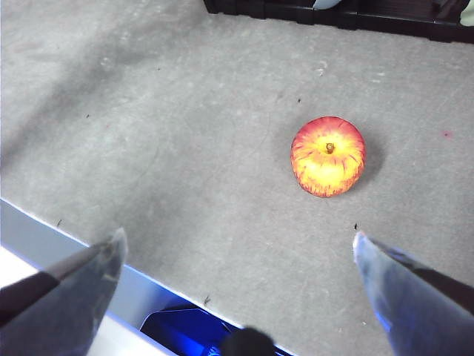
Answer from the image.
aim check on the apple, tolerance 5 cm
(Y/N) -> N.
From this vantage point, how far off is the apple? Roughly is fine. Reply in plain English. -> Estimated at 30 cm.
